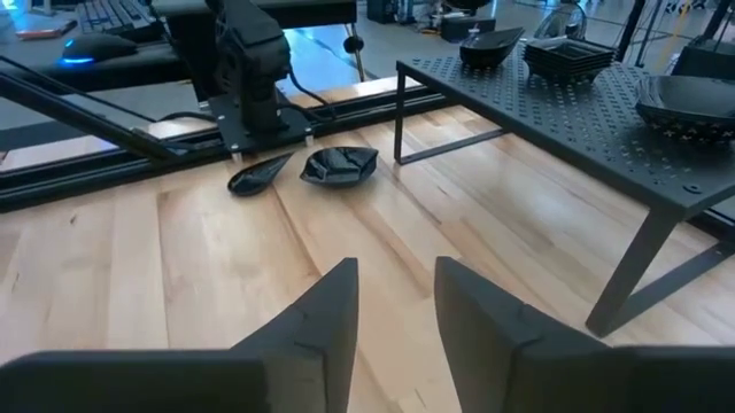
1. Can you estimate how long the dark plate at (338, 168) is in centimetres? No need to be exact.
9 cm
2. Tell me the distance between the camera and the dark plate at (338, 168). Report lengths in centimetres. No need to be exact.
46 cm
